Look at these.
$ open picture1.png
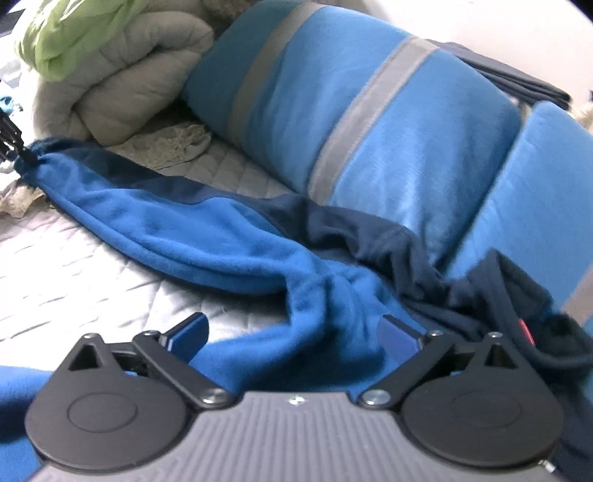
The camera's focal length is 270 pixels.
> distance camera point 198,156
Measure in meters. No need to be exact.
~0.45 metres
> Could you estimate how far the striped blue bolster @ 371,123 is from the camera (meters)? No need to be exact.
~0.32 metres
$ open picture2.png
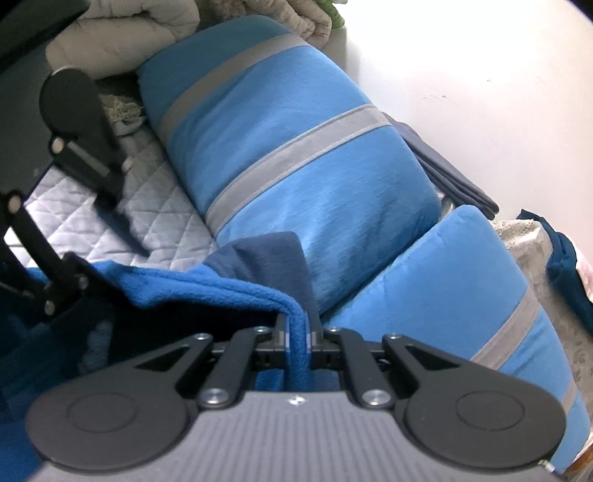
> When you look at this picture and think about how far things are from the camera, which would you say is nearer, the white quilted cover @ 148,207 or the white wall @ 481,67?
The white quilted cover
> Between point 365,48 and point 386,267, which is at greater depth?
Point 365,48
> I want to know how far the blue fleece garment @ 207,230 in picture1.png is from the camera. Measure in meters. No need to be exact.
~0.27 metres
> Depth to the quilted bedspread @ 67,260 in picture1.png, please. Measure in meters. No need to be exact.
~0.22 metres
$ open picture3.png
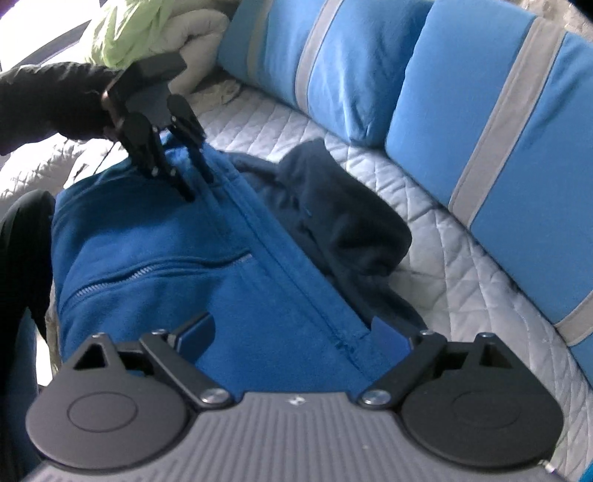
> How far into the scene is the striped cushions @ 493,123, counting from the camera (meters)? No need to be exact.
~0.23 metres
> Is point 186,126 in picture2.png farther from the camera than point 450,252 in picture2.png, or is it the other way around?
Point 186,126 in picture2.png
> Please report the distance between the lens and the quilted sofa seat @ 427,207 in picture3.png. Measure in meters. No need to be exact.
~0.36 metres
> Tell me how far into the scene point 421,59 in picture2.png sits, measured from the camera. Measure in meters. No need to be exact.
~0.59 metres
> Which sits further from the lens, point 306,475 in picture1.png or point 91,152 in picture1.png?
Point 91,152 in picture1.png
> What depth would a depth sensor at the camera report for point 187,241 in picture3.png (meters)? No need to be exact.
~0.28 metres
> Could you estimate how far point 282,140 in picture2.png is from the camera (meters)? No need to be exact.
~0.35 metres
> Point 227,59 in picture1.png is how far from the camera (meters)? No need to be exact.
~0.41 metres
